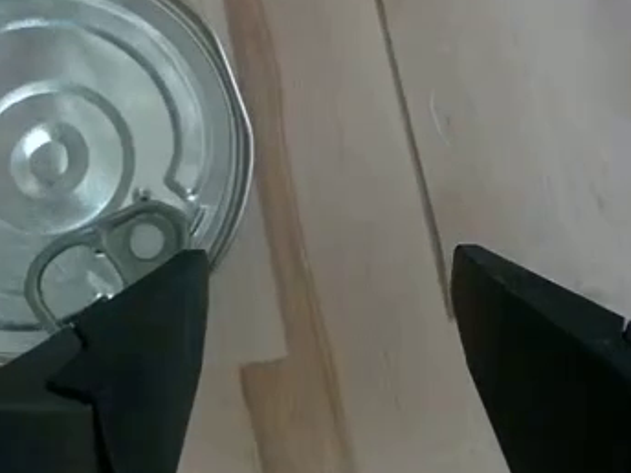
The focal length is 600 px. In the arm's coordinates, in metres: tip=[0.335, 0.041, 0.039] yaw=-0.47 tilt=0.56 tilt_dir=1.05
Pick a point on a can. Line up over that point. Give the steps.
Can: at (26, 107)
Going straight down, the gripper lands at: (321, 288)
Gap right in the image: about -0.079 m
Gap up in the image: about 0.047 m
Image right, in the arm's axes = (cos(yaw), sin(yaw)) = (cos(-0.47), sin(-0.47)) = (0.892, -0.453)
Image up, in the arm's axes = (-sin(yaw), cos(yaw)) = (0.453, 0.892)
Move = gap right * image right + gap up * image up = -0.079 * (0.892, -0.453) + 0.047 * (0.453, 0.892) = (-0.049, 0.078) m
New position = tip + move = (0.335, 0.041) + (-0.049, 0.078) = (0.286, 0.119) m
Distance to move = sqrt((-0.049)^2 + 0.078^2) = 0.092 m
Lined up already (within 0.02 m)? 0.092 >= 0.02, so no
